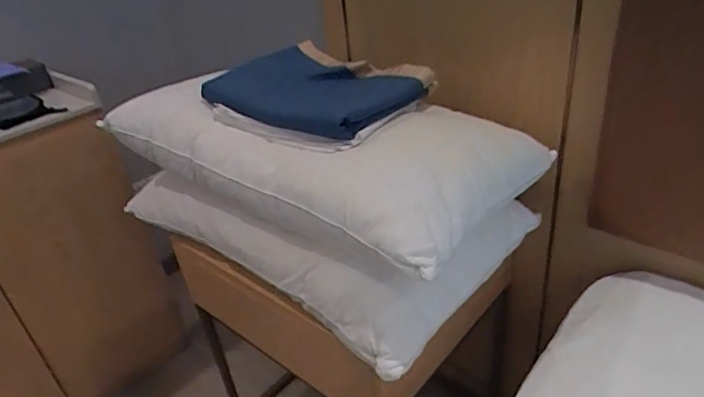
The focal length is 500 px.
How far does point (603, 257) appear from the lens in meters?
0.91

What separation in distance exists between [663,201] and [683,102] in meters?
0.17

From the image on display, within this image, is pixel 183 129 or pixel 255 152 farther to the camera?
pixel 183 129

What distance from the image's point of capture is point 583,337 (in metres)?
0.73

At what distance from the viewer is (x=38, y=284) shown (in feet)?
3.81

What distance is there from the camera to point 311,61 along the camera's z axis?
914 millimetres

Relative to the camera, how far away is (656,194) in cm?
82.6

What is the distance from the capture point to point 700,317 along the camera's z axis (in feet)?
2.39

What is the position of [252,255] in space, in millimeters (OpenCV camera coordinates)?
(-160, 92, 805)

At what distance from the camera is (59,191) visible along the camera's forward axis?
1084 mm

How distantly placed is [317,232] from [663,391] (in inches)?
19.19

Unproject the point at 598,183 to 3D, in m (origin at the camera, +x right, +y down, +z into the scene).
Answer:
(0.415, -0.025, 0.846)

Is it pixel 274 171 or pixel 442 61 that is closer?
pixel 274 171

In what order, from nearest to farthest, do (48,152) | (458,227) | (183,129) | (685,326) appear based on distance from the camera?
(458,227), (685,326), (183,129), (48,152)

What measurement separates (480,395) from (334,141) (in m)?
0.81

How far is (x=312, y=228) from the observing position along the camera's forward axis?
692 millimetres

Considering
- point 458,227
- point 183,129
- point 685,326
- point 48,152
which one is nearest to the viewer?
point 458,227

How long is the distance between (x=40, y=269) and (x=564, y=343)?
1.10 meters

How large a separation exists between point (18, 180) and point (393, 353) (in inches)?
35.30

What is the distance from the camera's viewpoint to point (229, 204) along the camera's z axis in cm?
80.0

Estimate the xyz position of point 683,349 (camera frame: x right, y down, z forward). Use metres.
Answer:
(0.448, 0.204, 0.678)

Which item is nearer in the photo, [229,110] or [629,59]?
[629,59]

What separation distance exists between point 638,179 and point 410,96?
0.40 m
